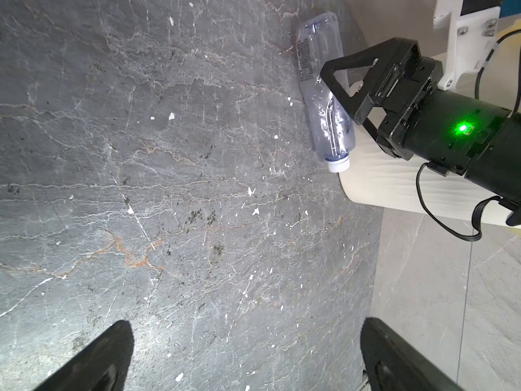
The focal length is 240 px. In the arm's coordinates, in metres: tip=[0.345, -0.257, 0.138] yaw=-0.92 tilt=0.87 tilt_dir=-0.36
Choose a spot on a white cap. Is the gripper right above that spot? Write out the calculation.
White cap: at (336, 165)
Going straight down, the gripper lands at: (130, 266)
Gap right in the image ≈ 0.282 m
Gap up in the image ≈ 0.087 m
Image right, in the arm's axes = (cos(yaw), sin(yaw)) = (cos(-0.92), sin(-0.92)) = (0.606, -0.796)
Image up, in the arm's axes = (-sin(yaw), cos(yaw)) = (0.796, 0.606)
Move = gap right × image right + gap up × image up = 0.282 × (0.606, -0.796) + 0.087 × (0.796, 0.606) = (0.240, -0.172) m
New position = tip + move = (0.345, -0.257) + (0.240, -0.172) = (0.585, -0.429) m
Distance to move = √(0.240² + (-0.172)²) = 0.295 m
Lined up (within 0.02 m)? 0.295 ≥ 0.02, so no
